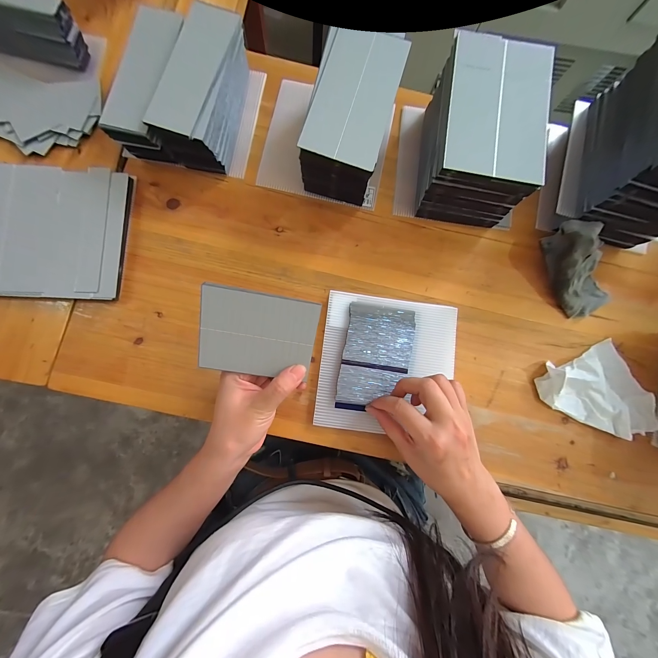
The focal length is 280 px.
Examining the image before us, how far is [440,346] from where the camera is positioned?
0.341 meters

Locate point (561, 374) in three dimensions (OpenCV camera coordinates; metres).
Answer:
(0.274, 0.053, 0.326)

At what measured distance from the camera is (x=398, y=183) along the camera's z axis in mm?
371

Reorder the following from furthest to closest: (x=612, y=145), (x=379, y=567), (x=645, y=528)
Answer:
1. (x=645, y=528)
2. (x=612, y=145)
3. (x=379, y=567)

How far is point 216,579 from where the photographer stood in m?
0.214

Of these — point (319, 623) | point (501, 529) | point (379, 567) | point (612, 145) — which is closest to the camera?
point (319, 623)

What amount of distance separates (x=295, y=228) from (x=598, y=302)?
1.319 feet

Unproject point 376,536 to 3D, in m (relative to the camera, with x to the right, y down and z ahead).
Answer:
(0.044, 0.193, 0.257)

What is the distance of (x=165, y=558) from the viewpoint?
0.979 ft

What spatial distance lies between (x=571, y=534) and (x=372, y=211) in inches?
53.75

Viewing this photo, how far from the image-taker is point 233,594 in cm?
19.7

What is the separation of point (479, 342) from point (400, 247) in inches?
6.25

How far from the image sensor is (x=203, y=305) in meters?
0.238

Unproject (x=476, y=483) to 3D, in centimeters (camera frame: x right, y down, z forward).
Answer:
(14.1, 14.8, 26.5)

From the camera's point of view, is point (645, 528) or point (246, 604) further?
point (645, 528)

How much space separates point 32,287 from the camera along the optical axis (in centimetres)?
31.3

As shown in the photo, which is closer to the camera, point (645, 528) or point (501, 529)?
point (501, 529)

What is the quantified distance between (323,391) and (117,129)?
37.0 centimetres

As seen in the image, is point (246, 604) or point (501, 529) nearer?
point (246, 604)

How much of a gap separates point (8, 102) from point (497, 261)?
2.114 feet

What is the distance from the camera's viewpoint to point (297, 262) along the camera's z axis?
1.158ft

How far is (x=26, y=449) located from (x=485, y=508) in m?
1.558

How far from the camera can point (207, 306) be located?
0.239 meters
